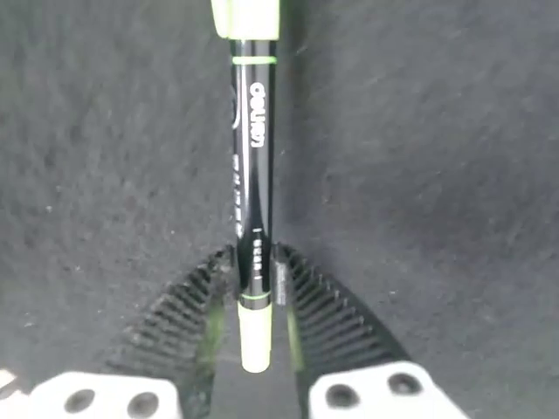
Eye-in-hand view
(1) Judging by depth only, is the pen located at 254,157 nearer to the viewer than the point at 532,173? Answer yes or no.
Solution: Yes
